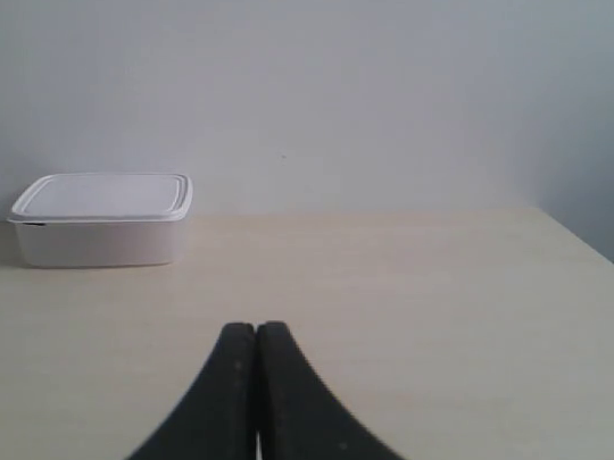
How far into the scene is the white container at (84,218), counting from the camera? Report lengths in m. 0.574 m.
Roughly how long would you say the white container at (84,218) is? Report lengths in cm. 17.9 cm.
